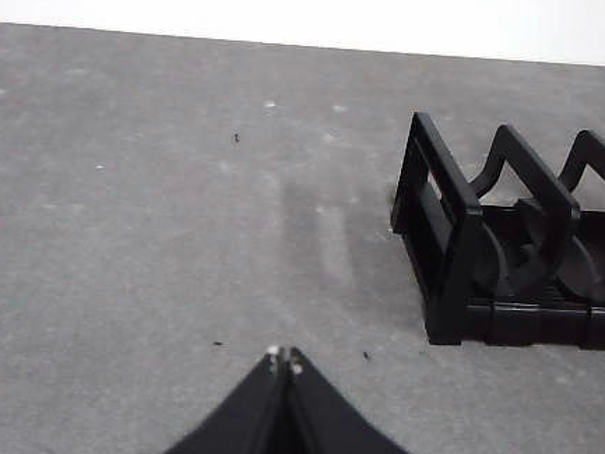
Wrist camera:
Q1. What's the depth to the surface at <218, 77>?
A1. Maybe 63.3 centimetres.

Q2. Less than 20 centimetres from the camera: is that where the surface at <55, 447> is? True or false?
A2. false

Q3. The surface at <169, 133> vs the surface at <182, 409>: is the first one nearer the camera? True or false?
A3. false

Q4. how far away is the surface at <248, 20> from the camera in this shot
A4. About 75.3 centimetres.

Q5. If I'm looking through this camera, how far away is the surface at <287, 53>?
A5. Maybe 72.8 centimetres.

